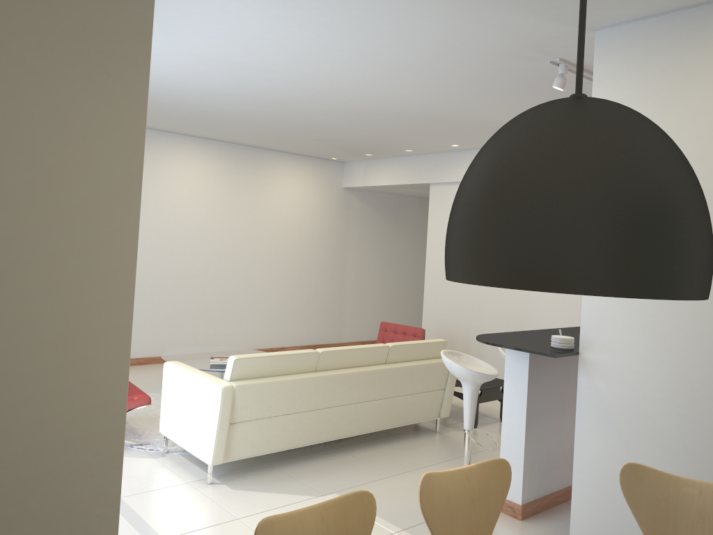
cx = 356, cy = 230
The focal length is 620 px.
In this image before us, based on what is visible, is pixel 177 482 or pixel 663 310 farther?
pixel 177 482

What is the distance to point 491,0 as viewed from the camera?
3461mm

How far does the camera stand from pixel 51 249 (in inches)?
84.6

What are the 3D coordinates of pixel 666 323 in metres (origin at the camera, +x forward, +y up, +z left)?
(3.38, -0.51, -1.70)

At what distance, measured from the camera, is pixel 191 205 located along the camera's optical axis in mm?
8739

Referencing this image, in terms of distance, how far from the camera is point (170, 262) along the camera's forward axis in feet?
28.1

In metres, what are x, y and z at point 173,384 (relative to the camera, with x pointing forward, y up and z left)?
(4.89, -1.21, 1.45)

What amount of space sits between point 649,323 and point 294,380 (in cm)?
254

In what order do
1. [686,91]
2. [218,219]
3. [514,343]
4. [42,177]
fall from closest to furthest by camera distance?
[42,177] < [686,91] < [514,343] < [218,219]

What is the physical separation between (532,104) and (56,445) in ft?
16.1

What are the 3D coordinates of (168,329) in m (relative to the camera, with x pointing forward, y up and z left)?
(8.56, -1.36, 2.60)

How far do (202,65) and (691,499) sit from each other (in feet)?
14.6

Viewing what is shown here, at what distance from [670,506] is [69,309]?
8.36ft

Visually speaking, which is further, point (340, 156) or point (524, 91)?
point (340, 156)

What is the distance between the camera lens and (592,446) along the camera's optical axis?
3.65 m

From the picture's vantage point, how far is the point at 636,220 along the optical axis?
1.19m

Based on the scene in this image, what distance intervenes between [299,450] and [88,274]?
139 inches

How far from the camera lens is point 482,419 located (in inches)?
261

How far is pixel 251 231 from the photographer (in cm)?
940

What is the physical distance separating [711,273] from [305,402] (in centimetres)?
393

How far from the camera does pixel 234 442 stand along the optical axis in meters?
4.48

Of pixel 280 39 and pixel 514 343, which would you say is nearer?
pixel 514 343

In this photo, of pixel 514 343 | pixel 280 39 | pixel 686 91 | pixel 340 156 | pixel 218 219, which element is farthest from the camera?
pixel 340 156
